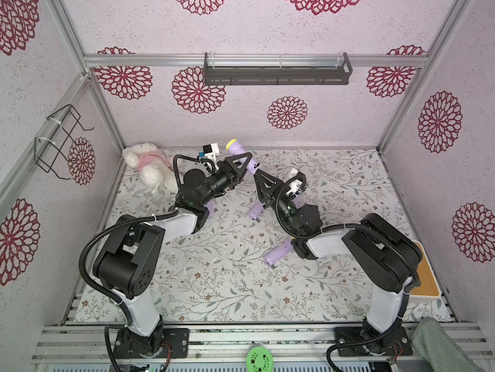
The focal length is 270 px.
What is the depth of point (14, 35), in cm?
67.3
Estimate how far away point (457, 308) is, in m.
0.858
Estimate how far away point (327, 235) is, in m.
0.654
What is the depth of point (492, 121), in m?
0.742
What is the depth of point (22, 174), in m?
0.657
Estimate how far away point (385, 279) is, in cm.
50.7
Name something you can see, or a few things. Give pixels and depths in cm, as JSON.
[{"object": "green cloth", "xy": [442, 354], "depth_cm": 71.3}, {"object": "green round disc", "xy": [259, 358], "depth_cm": 69.2}, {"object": "white plush toy pink", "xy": [157, 169], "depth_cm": 93.3}]
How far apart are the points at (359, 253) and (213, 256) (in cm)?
51.9
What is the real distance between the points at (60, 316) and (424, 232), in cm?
127.2
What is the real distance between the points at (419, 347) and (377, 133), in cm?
82.4
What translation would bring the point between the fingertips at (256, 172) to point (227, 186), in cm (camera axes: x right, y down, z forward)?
-8.4, 4.1, -3.2
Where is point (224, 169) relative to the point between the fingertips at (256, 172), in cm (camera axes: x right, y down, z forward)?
-9.1, -0.7, -5.7
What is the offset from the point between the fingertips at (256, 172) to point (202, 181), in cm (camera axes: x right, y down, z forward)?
-14.2, 2.4, -12.4
